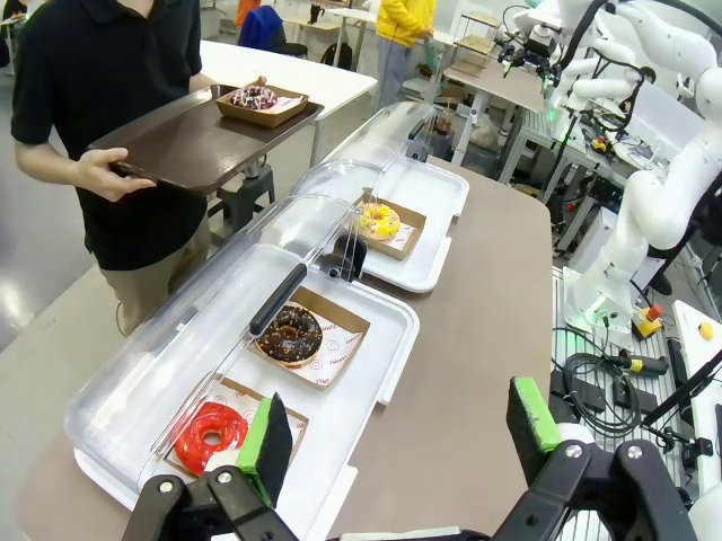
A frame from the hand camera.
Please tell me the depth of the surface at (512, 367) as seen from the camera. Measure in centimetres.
62.3 cm
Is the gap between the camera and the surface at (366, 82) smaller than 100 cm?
no
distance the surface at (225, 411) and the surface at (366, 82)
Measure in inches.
56.7 in
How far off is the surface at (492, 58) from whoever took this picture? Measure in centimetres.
270.3 cm
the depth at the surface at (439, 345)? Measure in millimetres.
626 mm
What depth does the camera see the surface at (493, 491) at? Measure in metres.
0.469 m
